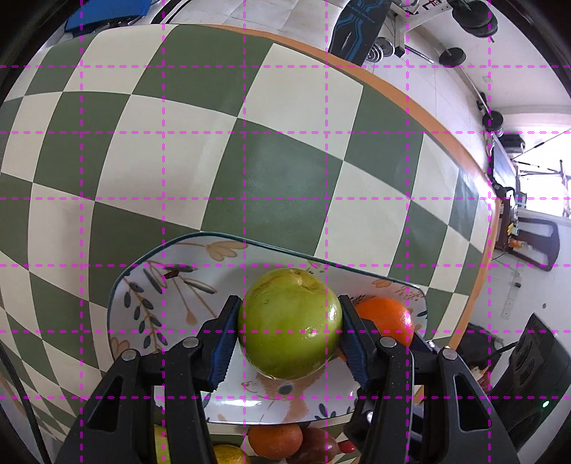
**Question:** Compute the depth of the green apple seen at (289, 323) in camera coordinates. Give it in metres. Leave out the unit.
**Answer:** 0.09

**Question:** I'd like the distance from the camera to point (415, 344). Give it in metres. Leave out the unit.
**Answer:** 0.15

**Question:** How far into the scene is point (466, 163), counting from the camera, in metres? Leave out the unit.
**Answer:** 0.20

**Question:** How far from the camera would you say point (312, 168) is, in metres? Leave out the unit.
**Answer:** 0.14

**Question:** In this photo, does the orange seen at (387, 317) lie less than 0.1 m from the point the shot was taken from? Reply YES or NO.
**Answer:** NO.

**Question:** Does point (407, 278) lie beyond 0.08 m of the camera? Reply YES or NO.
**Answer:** YES.

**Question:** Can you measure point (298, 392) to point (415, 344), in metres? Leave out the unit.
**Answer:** 0.11

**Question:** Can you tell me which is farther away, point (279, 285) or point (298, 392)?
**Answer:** point (298, 392)

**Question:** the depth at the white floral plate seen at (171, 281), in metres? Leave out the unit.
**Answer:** 0.12

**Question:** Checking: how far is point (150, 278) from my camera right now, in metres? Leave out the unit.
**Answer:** 0.11

